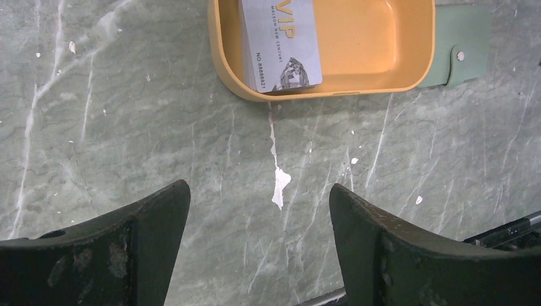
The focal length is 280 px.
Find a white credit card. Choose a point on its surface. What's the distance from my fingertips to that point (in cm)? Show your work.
Where the fingertips would meet: at (258, 187), depth ≈ 14.9 cm
White credit card: at (282, 60), depth ≈ 19.9 cm
Forward = object depth − fingertip depth = 19.9 − 14.9 = 5.0 cm
Right of the fingertips ≈ 1.6 cm
Down from the fingertips ≈ -8.5 cm
Straight-line distance = √(forward² + right² + down²) = √(5.0² + 1.6² + (-8.5)²) = 10.0 cm
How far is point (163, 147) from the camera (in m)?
0.209
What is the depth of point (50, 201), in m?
0.187
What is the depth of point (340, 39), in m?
0.248
